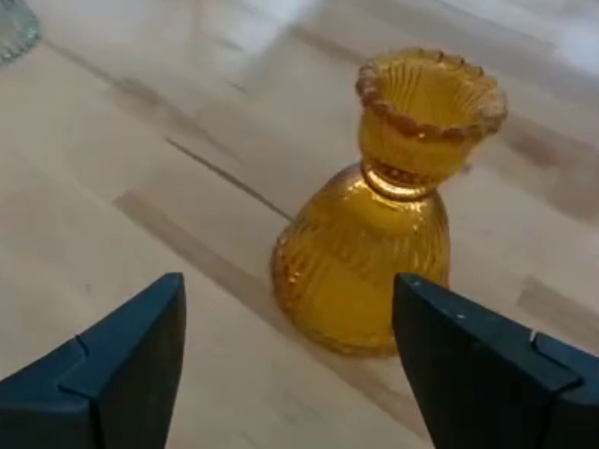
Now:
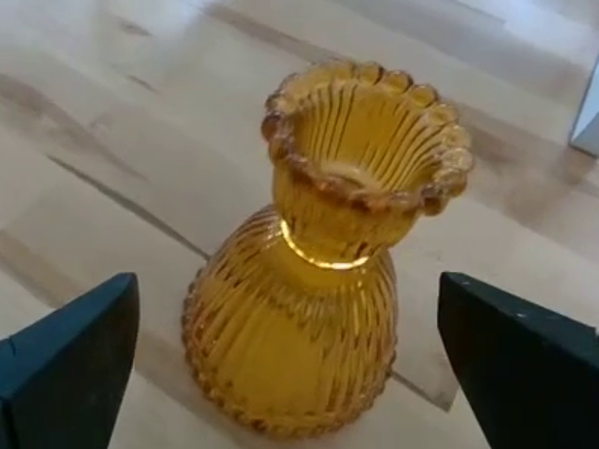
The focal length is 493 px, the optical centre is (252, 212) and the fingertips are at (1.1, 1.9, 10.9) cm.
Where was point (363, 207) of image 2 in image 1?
[424, 134]
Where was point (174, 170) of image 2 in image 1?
[264, 152]
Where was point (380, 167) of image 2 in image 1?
[439, 119]
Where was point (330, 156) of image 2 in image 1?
[403, 110]
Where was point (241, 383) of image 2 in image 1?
[319, 307]
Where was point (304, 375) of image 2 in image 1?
[371, 301]
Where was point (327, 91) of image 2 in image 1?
[401, 66]
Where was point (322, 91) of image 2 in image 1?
[398, 66]
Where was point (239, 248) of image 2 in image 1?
[321, 202]
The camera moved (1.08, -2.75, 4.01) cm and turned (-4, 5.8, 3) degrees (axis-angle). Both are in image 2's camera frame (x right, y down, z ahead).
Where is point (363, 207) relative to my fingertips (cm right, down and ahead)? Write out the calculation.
In image 1: (424, 134)
Lens distortion: small
Corrected for the turn = (424, 134) rotated by (4, -5.8, -3) degrees = (367, 94)
Disparity in y = 94 − 207 = -113 px
Pixels from centre = 94 − 212 = -118 px
Depth = (focal length × move down − pixels from centre × move ahead) ÷ disparity = (493 × (-2.75) − (-118) × 4.01) ÷ (-113) = (-1355.75 − (-473.18)) ÷ (-113) = -882.57 ÷ (-113) = 7.8 cm
Right of the camera = (x − centre x) × depth ÷ focal length = (363 − 252) × 7.8 ÷ 493 = 1.8 cm
Down from the camera = (y − centre y) × depth ÷ focal length = (207 − 212) × 7.8 ÷ 493 = -0.1 cm
From the fingertips = (right, down, depth) − fingertips = (1.8, -0.1, 7.8) − (1.1, 1.9, 10.9) = (0.7, -2.0, -3.1) cm
Is that point where the fingertips would close? no
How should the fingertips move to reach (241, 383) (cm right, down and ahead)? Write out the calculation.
In image 1: (319, 307)
Lens distortion: small
Corrected for the turn = (319, 307) rotated by (4, -5.8, -3) degrees = (272, 269)
Disparity in y = 269 − 383 = -114 px
Pixels from centre = 269 − 212 = 57 px
Depth = (focal length × move down − pixels from centre × move ahead) ÷ disparity = (493 × (-2.75) − 57 × 4.01) ÷ (-114) = (-1355.75 − 228.57) ÷ (-114) = -1584.32 ÷ (-114) = 13.9 cm
Right of the camera = (x − centre x) × depth ÷ focal length = (241 − 252) × 13.9 ÷ 493 = -0.3 cm
Down from the camera = (y − centre y) × depth ÷ focal length = (383 − 212) × 13.9 ÷ 493 = 4.8 cm
From the fingertips = (right, down, depth) − fingertips = (-0.3, 4.8, 13.9) − (1.1, 1.9, 10.9) = (-1.4, 2.9, 3.0) cm
Is that point where the fingertips would close? no
